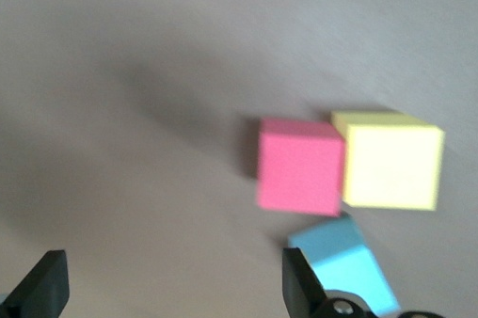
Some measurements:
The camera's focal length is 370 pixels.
**Question:** Left of the end effector or right of it, where's the light blue cube seen at (346, 264)?
**Answer:** Right

**Question:** wrist camera: gripper needs up or down to point at the light blue cube seen at (346, 264)?
**Answer:** Down

**Question:** how much further forward from the fingertips to the light blue cube seen at (346, 264)
Roughly is fine. Say it as you would aloud.
**Answer:** Eleven centimetres

